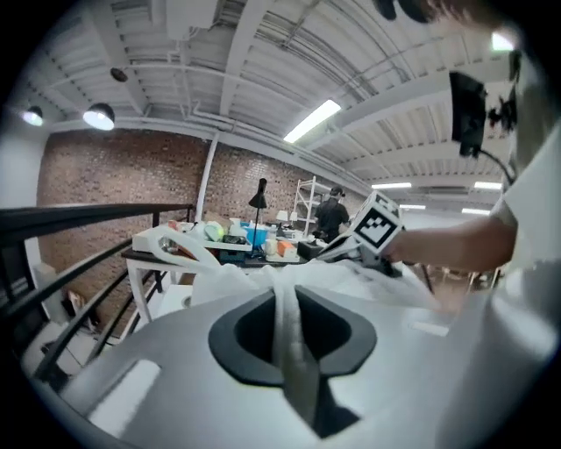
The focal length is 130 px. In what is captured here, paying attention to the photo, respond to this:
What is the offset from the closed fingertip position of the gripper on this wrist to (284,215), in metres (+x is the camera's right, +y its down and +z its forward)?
(0.000, -0.171, 2.304)

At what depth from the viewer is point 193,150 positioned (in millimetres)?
2197

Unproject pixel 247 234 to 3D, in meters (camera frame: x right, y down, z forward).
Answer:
(-0.289, 0.103, 1.029)

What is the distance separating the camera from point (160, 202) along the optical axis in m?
2.02

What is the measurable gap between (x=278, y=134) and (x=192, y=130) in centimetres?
190.5

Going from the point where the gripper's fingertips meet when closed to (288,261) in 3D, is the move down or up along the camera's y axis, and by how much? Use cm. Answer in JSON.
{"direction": "down", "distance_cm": 19.9}

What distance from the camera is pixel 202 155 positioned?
229.1 centimetres

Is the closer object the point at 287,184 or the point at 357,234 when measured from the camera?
the point at 357,234

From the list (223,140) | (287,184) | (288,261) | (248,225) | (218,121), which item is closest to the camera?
(288,261)

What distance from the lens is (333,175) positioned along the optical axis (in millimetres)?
3823

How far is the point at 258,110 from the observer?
208.6cm

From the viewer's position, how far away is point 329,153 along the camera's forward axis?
131.09 inches

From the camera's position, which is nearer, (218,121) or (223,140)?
(218,121)

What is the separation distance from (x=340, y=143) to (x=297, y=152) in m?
1.05

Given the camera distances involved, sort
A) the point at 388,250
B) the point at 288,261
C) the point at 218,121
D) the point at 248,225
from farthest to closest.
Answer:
the point at 218,121
the point at 248,225
the point at 288,261
the point at 388,250

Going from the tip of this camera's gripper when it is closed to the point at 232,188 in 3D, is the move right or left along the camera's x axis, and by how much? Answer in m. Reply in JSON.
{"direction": "left", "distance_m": 1.087}

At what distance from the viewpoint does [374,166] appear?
2901 millimetres

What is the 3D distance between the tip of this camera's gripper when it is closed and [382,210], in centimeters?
16.2

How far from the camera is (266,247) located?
883 millimetres

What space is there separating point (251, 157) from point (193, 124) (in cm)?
139.9

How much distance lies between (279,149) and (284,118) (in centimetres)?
79.8

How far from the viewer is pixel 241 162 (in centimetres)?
266.7

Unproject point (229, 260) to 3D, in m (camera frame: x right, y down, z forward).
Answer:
(-0.297, 0.208, 0.675)

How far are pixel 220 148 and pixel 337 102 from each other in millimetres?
2336

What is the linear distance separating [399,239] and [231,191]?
9.364 feet

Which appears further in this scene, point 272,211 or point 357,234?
point 272,211

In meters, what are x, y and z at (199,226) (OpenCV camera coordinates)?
(-0.443, 0.026, 0.627)
